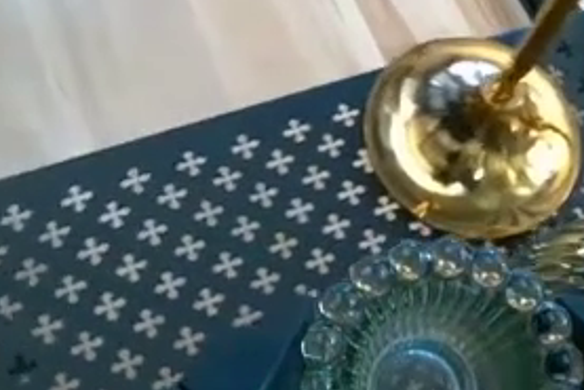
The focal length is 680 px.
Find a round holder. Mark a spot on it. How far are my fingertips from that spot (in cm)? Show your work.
Where the fingertips would meet: pixel (445, 323), depth ≈ 10.9 cm
Round holder: pixel (477, 159), depth ≈ 19.4 cm
Forward = object depth - fingertip depth = 19.4 - 10.9 = 8.5 cm
Right of the fingertips ≈ 1.7 cm
Down from the fingertips ≈ -3.2 cm
Straight-line distance = √(forward² + right² + down²) = √(8.5² + 1.7² + (-3.2)²) = 9.2 cm
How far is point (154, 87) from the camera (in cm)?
35.1
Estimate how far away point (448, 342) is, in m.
0.092
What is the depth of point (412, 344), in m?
0.092
